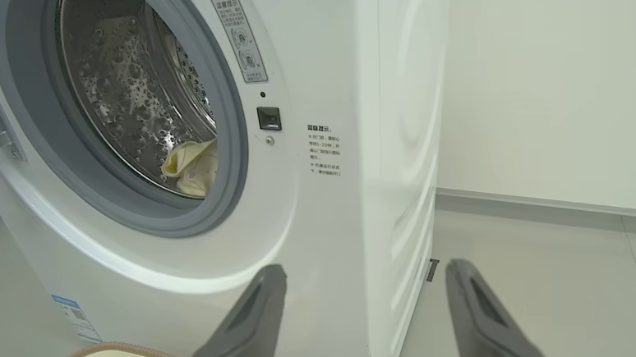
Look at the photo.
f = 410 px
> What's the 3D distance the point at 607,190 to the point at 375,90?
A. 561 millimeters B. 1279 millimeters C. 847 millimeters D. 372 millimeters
C
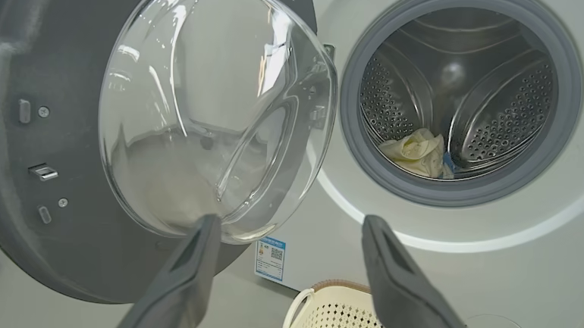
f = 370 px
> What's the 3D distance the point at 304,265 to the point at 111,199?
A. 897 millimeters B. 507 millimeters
B
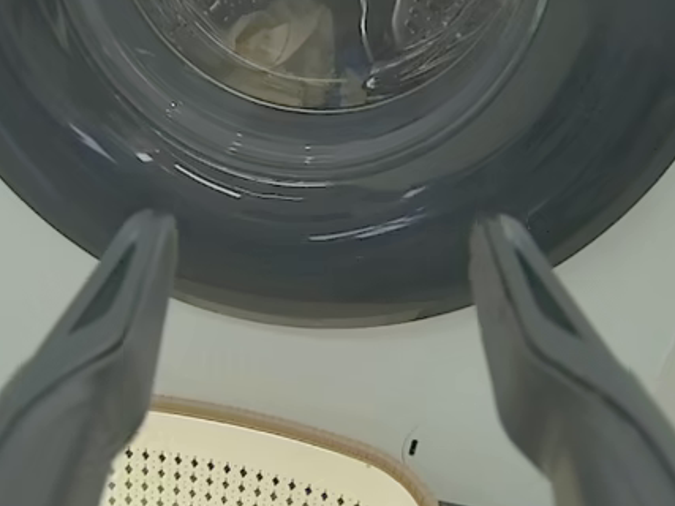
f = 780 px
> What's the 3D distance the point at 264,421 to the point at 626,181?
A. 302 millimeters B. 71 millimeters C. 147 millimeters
A
